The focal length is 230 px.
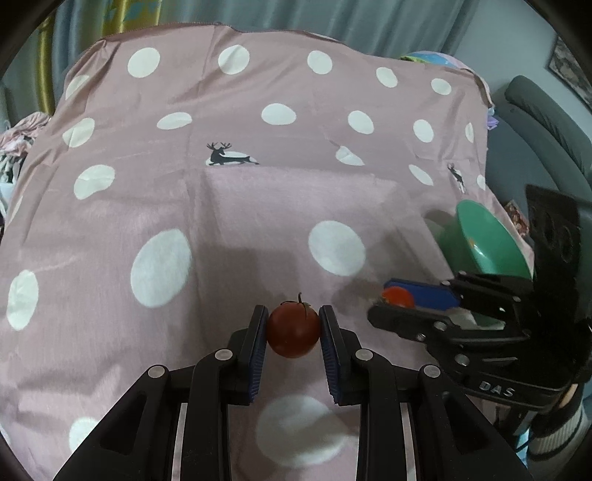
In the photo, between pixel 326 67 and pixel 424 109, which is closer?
pixel 326 67

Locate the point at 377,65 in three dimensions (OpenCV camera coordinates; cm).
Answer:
(22.3, -50.3, 42.8)

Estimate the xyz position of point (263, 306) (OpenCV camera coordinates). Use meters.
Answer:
(-0.016, 0.028, 0.116)

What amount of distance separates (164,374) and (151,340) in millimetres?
98

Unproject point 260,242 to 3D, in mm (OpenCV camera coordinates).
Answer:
(-33, -10, 226)

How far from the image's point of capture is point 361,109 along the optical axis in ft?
1.485

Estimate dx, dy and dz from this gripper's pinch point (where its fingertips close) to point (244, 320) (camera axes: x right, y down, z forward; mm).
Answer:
(-41, 21, 49)

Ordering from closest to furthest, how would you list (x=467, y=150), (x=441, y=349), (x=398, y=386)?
(x=398, y=386), (x=441, y=349), (x=467, y=150)

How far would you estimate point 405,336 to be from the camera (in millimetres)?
118

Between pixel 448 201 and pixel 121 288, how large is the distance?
0.563 metres

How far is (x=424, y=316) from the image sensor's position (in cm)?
11.3

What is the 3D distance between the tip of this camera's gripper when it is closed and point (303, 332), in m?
0.028

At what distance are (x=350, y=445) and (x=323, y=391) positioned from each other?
5.5 cm

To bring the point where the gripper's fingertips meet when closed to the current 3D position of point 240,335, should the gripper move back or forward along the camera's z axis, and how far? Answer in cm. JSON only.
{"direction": "back", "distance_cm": 3.6}

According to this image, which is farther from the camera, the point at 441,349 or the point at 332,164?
the point at 332,164

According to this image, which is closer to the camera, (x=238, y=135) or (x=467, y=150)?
(x=238, y=135)

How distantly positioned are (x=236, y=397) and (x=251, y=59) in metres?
0.530

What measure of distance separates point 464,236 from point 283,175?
0.227 meters

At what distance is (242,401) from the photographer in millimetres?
65

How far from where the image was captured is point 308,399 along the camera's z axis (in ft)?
0.507

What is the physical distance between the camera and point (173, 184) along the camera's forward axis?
8.83 inches

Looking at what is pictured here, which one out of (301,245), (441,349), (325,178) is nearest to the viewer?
(441,349)

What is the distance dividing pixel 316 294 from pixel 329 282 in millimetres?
21

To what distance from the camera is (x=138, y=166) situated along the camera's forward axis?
24.2 centimetres

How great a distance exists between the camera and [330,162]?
1.085ft

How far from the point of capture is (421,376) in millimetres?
62

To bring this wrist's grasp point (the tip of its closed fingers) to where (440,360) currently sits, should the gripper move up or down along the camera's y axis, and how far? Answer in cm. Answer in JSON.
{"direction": "down", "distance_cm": 2.2}
